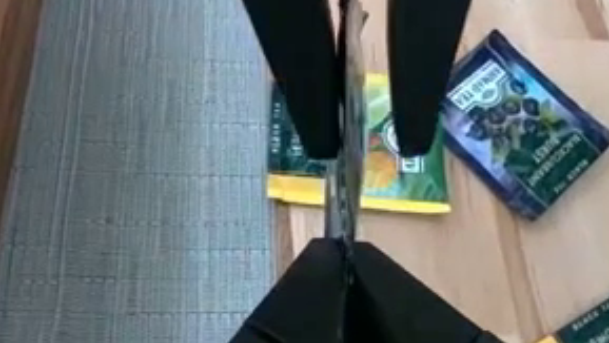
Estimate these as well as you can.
depth at the surface at (x=449, y=217): 29.0 cm.
the surface at (x=243, y=53) distance from the surface at (x=496, y=15): 13.4 cm.
farther from viewpoint the surface at (x=209, y=142) vs the surface at (x=348, y=259): The surface at (x=209, y=142).
the surface at (x=496, y=15)-the surface at (x=24, y=66) closer to camera: The surface at (x=24, y=66).
point-to-point distance the surface at (x=209, y=142)–the surface at (x=449, y=217): 10.6 cm.
distance from camera to the surface at (x=243, y=53): 30.4 cm.
the surface at (x=60, y=137) z distance from camera: 26.9 cm.
3D distance between the surface at (x=60, y=137) and the surface at (x=348, y=259): 20.3 cm.
